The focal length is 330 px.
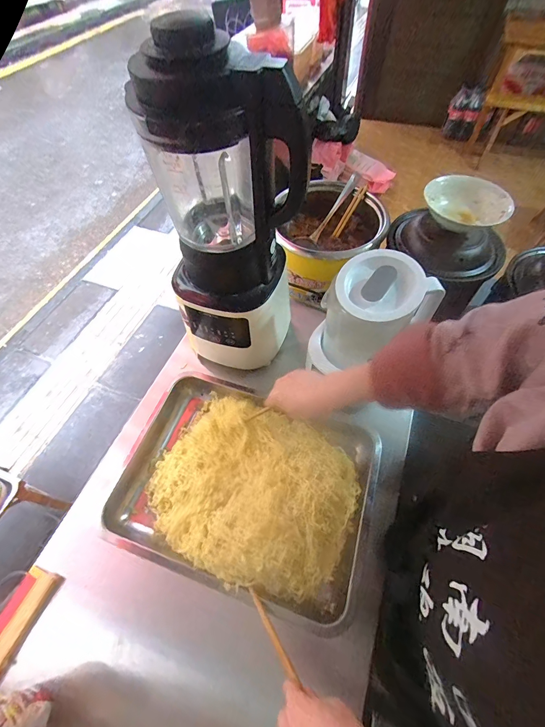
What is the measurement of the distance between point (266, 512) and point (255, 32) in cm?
178.0

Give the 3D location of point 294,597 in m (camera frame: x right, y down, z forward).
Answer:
(0.030, 0.315, 0.453)

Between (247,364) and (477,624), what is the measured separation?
0.49 meters

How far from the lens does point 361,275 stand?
48.6cm

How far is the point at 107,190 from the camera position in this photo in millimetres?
2351

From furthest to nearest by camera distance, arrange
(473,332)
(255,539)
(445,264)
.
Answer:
(445,264)
(255,539)
(473,332)

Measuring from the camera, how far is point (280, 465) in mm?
509

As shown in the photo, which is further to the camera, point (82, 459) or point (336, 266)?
point (82, 459)

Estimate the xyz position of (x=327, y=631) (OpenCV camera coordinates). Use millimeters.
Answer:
(71, 343, 433)

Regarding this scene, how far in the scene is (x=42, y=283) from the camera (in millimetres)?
2163

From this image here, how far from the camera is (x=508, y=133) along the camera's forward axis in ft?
6.71

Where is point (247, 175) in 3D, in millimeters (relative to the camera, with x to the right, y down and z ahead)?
(-29, -219, 369)

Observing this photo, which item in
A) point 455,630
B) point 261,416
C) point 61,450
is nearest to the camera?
point 455,630

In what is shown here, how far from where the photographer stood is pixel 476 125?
1.95 meters

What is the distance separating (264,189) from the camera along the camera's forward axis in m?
0.41

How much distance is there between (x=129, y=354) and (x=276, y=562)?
5.234ft

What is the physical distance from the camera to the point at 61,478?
1.42m

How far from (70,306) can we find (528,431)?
2.06 metres

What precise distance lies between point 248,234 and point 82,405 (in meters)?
1.46

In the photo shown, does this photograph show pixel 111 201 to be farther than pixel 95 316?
Yes

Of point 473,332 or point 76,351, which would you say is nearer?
point 473,332

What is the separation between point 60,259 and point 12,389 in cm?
107.5

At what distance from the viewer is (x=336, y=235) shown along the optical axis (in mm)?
842
